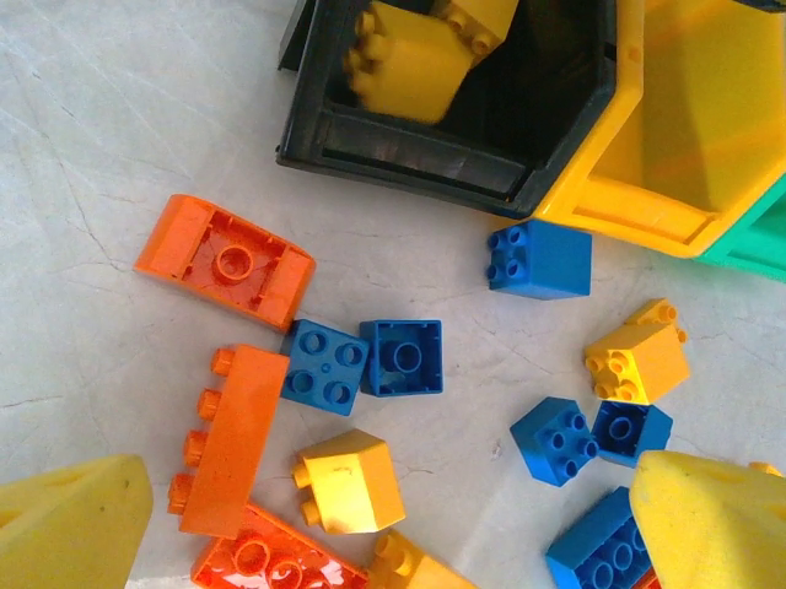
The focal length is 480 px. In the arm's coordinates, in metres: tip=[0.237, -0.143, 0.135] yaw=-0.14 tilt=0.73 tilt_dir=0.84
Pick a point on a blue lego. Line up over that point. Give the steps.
Blue lego: pixel (542, 260)
Going straight down, the gripper lands at: (278, 426)
Offset right in the picture ≈ 0.122 m
Offset up in the picture ≈ 0.070 m
Picture right, in the arm's axes = (cos(yaw), sin(yaw)) = (cos(-0.14), sin(-0.14)) = (0.990, -0.140)
Picture up, in the arm's axes = (-sin(yaw), cos(yaw)) = (0.140, 0.990)
Move = offset right * picture right + offset up * picture up = 0.122 * (0.990, -0.140) + 0.070 * (0.140, 0.990) = (0.131, 0.052) m
Target = tip + move = (0.237, -0.143) + (0.131, 0.052) = (0.368, -0.091) m
Length of the move = sqrt(0.131^2 + 0.052^2) = 0.141 m
Already lined up (within 0.02 m)? 0.141 >= 0.02, so no
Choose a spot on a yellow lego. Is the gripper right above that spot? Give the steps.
Yellow lego: pixel (348, 471)
Going straight down, the gripper lands at: (278, 426)
Offset right in the picture ≈ 0.028 m
Offset up in the picture ≈ -0.019 m
Picture right, in the arm's axes = (cos(yaw), sin(yaw)) = (cos(-0.14), sin(-0.14)) = (0.990, -0.140)
Picture up, in the arm's axes = (-sin(yaw), cos(yaw)) = (0.140, 0.990)
Move = offset right * picture right + offset up * picture up = 0.028 * (0.990, -0.140) + (-0.019) * (0.140, 0.990) = (0.025, -0.023) m
Target = tip + move = (0.237, -0.143) + (0.025, -0.023) = (0.262, -0.166) m
Length of the move = sqrt(0.025^2 + (-0.023)^2) = 0.034 m
Lined up (within 0.02 m)? 0.034 >= 0.02, so no
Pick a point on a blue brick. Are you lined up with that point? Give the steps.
Blue brick: pixel (405, 356)
Going straight down, the gripper lands at: (278, 426)
Offset right in the picture ≈ 0.058 m
Offset up in the picture ≈ 0.025 m
Picture right, in the arm's axes = (cos(yaw), sin(yaw)) = (cos(-0.14), sin(-0.14)) = (0.990, -0.140)
Picture up, in the arm's axes = (-sin(yaw), cos(yaw)) = (0.140, 0.990)
Move = offset right * picture right + offset up * picture up = 0.058 * (0.990, -0.140) + 0.025 * (0.140, 0.990) = (0.061, 0.017) m
Target = tip + move = (0.237, -0.143) + (0.061, 0.017) = (0.298, -0.126) m
Length of the move = sqrt(0.061^2 + 0.017^2) = 0.063 m
Lined up (within 0.02 m)? 0.063 >= 0.02, so no
